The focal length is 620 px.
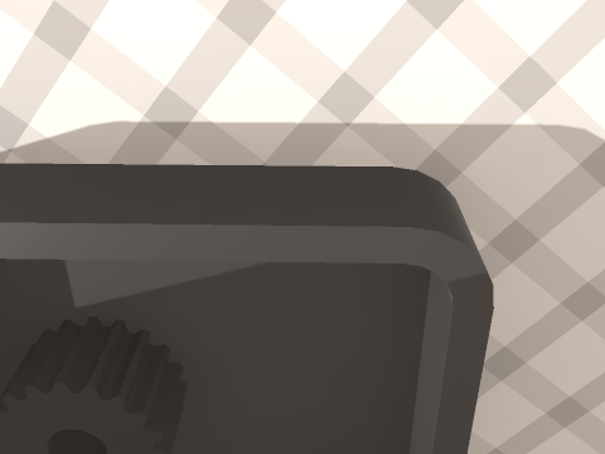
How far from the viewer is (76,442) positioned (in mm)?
108

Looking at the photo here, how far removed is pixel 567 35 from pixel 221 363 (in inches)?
3.06

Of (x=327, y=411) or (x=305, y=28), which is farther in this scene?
(x=327, y=411)

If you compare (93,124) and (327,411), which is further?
(327,411)

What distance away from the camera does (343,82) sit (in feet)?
0.30

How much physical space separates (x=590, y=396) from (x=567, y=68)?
0.213ft

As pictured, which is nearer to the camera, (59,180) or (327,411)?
(59,180)

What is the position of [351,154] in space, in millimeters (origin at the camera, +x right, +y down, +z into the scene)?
(8, -11, 96)

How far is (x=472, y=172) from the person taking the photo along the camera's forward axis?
0.10 meters

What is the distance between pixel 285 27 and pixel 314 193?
0.93 inches

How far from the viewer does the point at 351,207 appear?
0.09m

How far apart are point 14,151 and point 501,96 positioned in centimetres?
7.5

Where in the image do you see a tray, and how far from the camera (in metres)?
[214, 319], 0.108 metres

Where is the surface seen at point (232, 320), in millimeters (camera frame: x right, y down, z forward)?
(-12, 16, 108)

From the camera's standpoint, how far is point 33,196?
0.09m

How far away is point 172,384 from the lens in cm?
10.8

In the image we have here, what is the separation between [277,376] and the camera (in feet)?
0.38

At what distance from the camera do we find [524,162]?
0.10 metres
